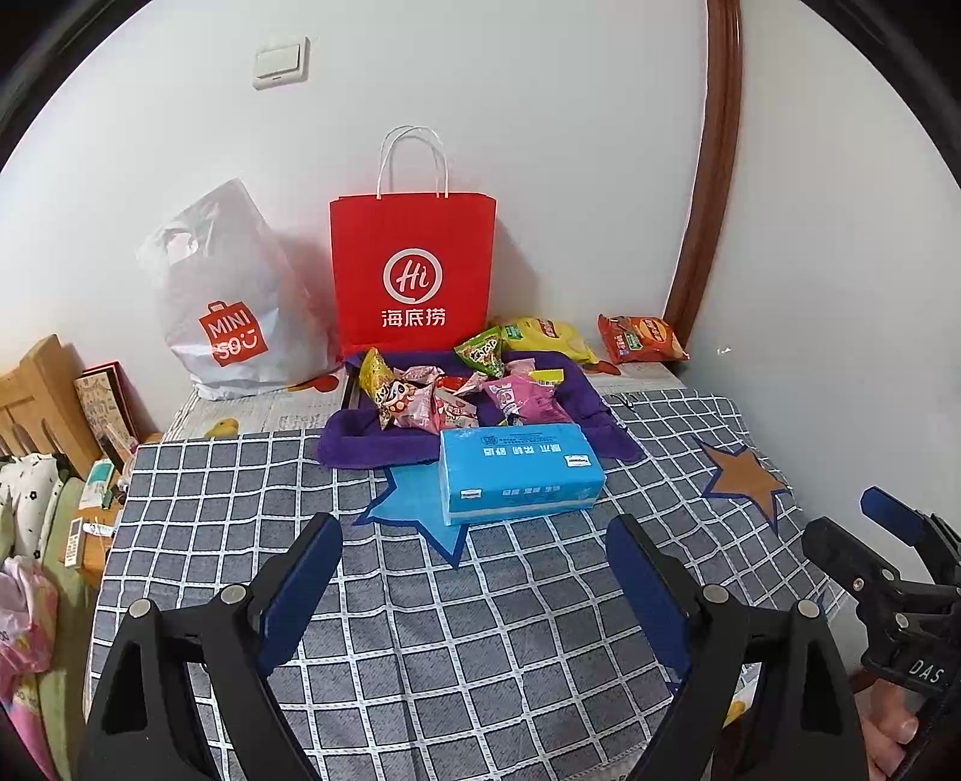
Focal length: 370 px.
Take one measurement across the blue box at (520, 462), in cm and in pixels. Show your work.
Physical size ≈ 9.3 cm
Edges: (518, 426), (524, 516)
Size in the image = √((524 - 518)² + (516 - 426)²) = 90 px
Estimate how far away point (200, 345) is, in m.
0.429
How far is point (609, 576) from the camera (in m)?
0.306
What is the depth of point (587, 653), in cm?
25.1
